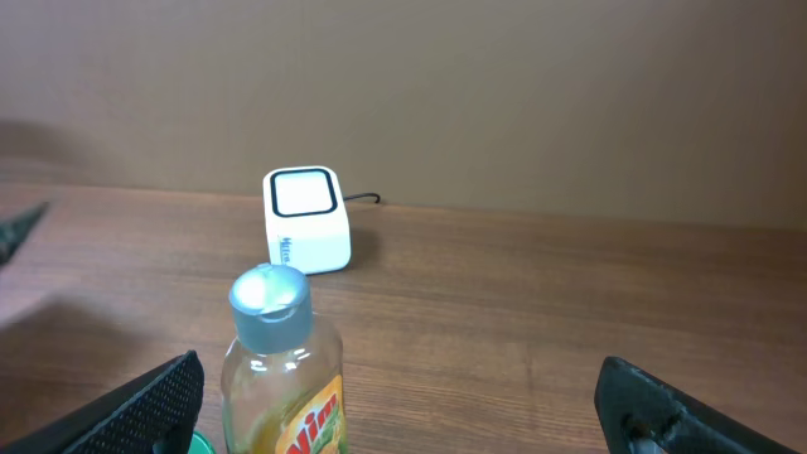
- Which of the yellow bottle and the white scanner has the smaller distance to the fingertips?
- The yellow bottle.
